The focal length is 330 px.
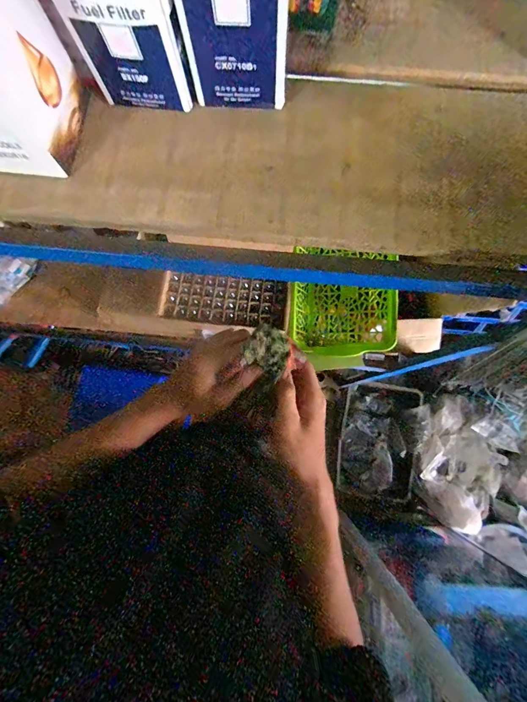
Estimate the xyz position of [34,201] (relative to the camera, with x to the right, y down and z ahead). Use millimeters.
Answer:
(-216, -142, 310)

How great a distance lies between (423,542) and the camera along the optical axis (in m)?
1.08

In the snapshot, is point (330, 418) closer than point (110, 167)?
No

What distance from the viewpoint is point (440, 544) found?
105.9 cm

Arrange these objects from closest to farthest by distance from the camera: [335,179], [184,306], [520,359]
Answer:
[335,179], [184,306], [520,359]

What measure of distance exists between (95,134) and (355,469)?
48.66 inches

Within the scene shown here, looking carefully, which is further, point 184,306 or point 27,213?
point 184,306

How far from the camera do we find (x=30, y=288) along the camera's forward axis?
0.83 meters

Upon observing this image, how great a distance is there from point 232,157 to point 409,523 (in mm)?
1234

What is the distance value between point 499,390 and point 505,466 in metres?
0.29

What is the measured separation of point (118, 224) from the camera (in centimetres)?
31.2

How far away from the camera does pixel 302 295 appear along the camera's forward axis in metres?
0.75

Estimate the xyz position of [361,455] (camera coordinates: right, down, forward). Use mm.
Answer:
(373, 397, 1245)

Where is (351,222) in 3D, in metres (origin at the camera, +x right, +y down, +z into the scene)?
(0.082, -0.119, 0.304)

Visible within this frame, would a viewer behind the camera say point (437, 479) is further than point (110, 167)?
Yes

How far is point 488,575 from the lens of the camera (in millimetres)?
958

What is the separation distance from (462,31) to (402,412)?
1112mm

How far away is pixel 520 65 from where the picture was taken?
334 mm

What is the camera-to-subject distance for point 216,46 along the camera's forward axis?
0.893 feet

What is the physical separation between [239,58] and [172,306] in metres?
0.47

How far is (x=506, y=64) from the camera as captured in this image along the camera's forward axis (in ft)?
1.10

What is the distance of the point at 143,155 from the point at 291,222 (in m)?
0.16

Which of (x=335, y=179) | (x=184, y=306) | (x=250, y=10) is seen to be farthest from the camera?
(x=184, y=306)
